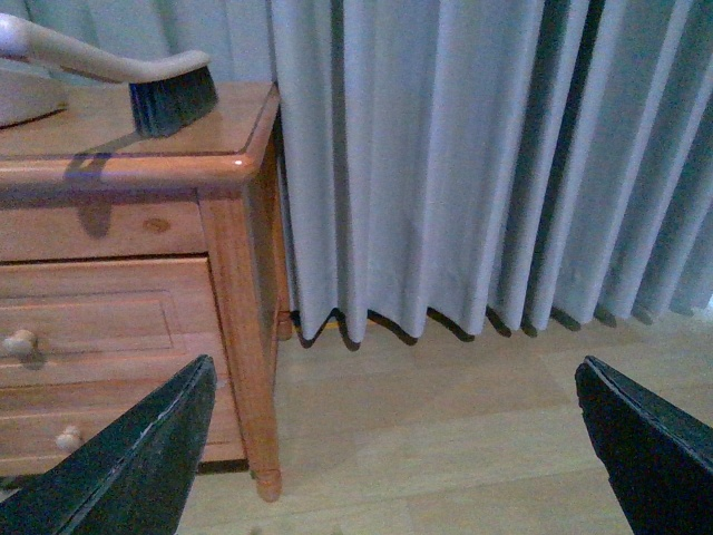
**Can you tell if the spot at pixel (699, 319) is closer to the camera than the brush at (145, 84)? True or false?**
false

